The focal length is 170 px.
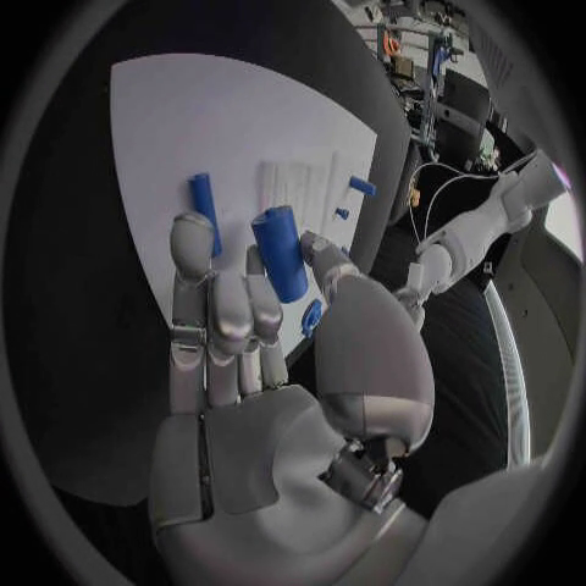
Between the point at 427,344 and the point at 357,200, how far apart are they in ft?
4.327

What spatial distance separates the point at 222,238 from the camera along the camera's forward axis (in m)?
0.135

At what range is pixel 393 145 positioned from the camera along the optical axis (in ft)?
1.137

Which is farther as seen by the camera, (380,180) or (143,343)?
(380,180)

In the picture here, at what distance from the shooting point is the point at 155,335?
0.118 m

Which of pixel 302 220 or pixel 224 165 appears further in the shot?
pixel 302 220

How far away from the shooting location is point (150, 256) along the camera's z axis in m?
0.093

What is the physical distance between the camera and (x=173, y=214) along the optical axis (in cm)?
9.7

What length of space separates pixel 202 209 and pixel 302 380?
0.857 m

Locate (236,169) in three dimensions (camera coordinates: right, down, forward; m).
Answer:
(-0.042, -0.080, 0.114)

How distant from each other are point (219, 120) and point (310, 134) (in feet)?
0.341

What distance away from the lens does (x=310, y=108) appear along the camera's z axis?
130 mm

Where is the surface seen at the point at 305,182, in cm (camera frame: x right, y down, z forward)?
(2.1, -10.3, 17.5)

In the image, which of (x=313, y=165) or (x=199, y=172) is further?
(x=313, y=165)

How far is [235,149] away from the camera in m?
0.106

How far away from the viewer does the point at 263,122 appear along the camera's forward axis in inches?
4.30

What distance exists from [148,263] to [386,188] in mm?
598

